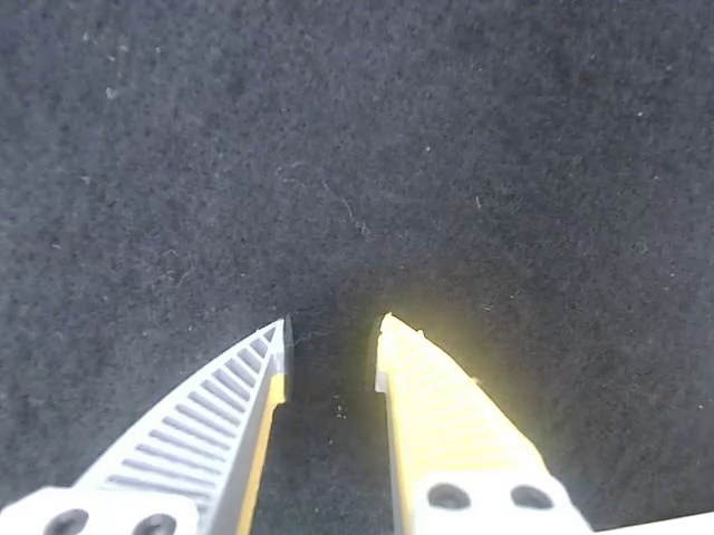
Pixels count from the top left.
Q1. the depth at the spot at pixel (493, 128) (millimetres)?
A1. Approximately 112 millimetres.

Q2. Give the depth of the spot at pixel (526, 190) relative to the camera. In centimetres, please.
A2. About 11.6 centimetres from the camera.

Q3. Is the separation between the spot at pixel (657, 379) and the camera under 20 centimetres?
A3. Yep.

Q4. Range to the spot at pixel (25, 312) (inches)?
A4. Approximately 4.2 inches.

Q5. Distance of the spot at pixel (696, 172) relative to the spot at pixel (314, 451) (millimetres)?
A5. Estimated: 113 millimetres.

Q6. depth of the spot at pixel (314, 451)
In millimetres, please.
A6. The depth is 124 millimetres.

